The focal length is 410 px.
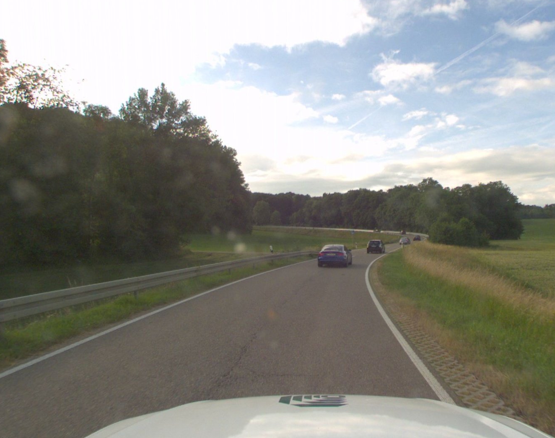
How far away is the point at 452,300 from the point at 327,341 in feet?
18.4

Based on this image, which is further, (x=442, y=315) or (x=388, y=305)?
(x=388, y=305)

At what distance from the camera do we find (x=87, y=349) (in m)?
5.89

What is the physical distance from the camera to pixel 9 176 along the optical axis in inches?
1398

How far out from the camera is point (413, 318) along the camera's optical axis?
7.97 meters

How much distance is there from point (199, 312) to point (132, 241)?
3739cm

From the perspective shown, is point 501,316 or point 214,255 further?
point 214,255

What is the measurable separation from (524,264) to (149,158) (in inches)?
1579

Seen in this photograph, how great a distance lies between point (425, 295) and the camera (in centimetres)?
1065

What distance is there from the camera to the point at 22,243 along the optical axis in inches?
1505

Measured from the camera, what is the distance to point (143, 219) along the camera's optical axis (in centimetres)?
4281

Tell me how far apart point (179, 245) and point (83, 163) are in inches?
490

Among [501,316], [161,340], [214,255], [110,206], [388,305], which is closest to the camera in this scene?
[161,340]

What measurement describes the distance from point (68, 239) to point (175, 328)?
4079 cm

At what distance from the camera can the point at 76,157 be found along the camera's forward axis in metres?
41.2

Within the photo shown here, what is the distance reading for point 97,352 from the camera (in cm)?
571

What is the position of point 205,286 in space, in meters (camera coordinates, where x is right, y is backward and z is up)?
(-2.31, -13.53, -2.21)

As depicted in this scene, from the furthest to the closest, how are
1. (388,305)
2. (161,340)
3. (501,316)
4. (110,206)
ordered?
(110,206)
(388,305)
(501,316)
(161,340)

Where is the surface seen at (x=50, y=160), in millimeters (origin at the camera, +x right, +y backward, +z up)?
(-19289, -36800, 4840)

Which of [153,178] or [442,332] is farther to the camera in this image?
[153,178]

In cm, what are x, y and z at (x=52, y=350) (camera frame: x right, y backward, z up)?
(-316, -594, -185)

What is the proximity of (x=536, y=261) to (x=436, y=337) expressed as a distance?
44.4 meters

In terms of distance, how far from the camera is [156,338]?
642cm
